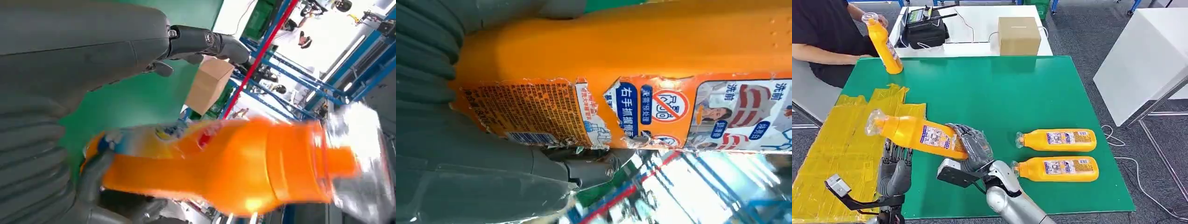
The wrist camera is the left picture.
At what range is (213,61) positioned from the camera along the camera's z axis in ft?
3.041
